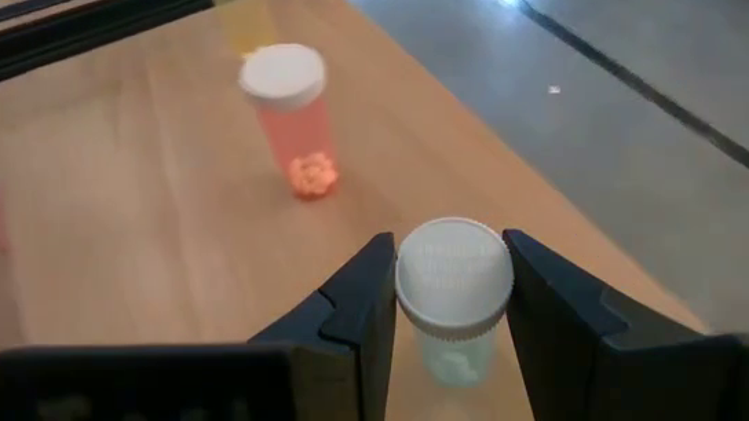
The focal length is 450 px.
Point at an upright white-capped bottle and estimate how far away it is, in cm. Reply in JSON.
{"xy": [453, 295], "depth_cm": 9.2}
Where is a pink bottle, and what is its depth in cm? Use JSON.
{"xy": [291, 119], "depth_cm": 14.9}
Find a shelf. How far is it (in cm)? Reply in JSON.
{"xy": [125, 201], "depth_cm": 18.6}
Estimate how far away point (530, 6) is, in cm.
200.4
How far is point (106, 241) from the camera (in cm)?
17.5
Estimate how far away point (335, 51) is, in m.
0.244
